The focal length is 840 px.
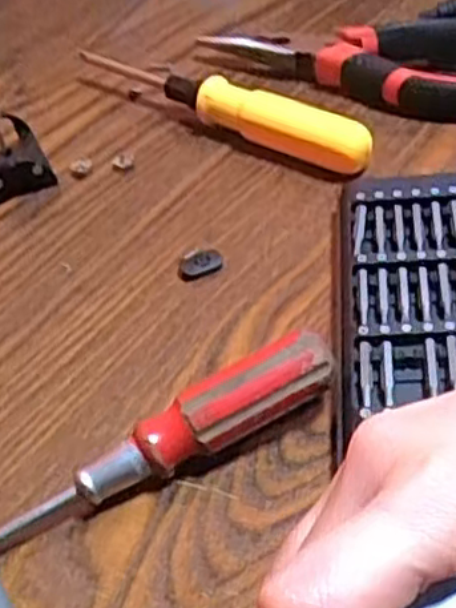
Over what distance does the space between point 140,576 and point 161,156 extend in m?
0.207

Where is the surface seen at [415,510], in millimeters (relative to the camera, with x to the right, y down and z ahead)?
(35, 38, 150)

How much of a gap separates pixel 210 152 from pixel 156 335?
111mm

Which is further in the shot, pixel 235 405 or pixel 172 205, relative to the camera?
pixel 172 205

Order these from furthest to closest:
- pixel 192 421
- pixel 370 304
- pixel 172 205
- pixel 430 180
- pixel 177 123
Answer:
pixel 177 123 → pixel 172 205 → pixel 430 180 → pixel 370 304 → pixel 192 421

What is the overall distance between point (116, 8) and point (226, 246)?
0.711ft

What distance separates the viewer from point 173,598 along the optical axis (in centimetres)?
22.7

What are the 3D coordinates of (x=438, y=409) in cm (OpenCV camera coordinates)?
(4.6, 2.3, 17.7)

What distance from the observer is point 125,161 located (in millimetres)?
384

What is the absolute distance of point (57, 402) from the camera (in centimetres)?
28.8

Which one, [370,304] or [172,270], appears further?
[172,270]

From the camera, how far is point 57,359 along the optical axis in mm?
303

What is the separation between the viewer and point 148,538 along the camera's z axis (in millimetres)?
243

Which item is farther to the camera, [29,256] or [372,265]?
[29,256]

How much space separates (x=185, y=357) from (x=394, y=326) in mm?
74

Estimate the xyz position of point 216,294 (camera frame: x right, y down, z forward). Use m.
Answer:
(-0.004, -0.003, 0.316)

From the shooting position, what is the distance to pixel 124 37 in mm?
462

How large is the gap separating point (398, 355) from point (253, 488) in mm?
64

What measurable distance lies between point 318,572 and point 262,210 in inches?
8.75

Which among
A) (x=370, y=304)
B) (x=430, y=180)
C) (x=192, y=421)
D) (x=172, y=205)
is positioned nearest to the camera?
(x=192, y=421)

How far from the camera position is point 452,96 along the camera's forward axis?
0.369 m

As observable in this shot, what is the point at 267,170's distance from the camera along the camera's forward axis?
0.369 metres

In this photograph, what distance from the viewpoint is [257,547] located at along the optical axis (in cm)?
23.5
